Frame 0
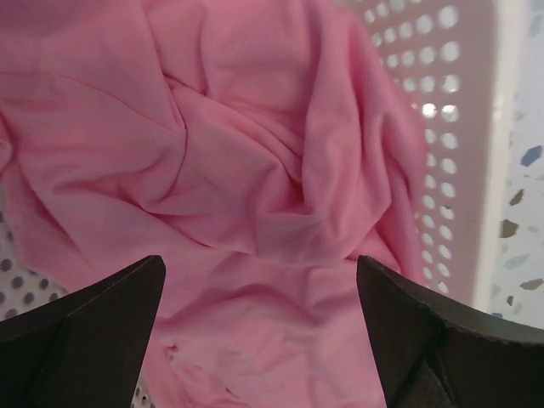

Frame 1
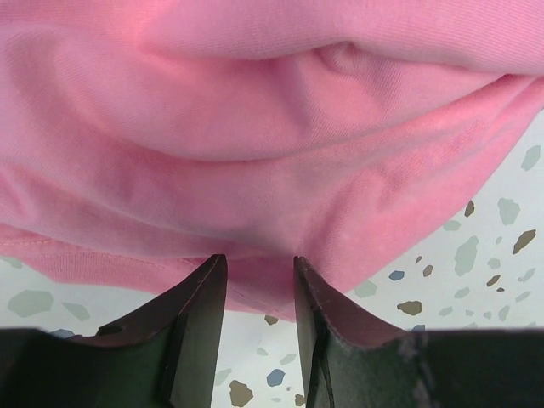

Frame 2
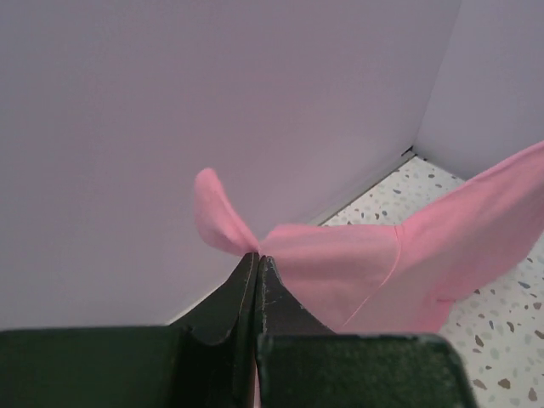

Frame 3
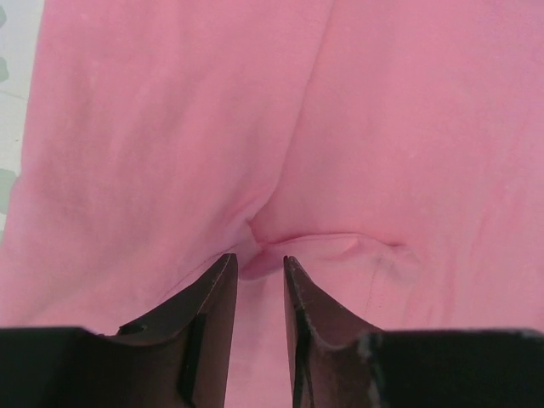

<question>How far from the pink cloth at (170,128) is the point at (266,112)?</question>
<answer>Approx. 46 mm.</answer>
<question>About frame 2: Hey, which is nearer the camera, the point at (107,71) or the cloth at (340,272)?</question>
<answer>The cloth at (340,272).</answer>
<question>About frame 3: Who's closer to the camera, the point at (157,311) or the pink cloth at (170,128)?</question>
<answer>The point at (157,311).</answer>
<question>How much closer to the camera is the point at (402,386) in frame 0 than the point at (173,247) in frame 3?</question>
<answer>72 mm.</answer>
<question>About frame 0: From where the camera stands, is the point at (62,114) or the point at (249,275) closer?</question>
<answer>The point at (62,114).</answer>
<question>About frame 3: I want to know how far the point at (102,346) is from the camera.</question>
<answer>Approx. 39 mm.</answer>
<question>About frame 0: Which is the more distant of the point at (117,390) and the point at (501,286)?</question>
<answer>The point at (501,286).</answer>
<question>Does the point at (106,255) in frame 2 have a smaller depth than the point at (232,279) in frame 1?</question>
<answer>Nope.</answer>
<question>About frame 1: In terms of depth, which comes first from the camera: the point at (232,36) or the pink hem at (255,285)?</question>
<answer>The point at (232,36).</answer>
